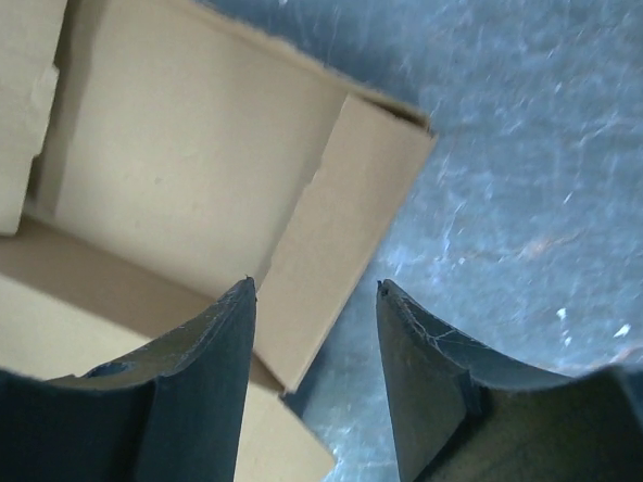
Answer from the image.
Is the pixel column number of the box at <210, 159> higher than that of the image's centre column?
no
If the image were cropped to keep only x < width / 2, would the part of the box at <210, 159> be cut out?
no
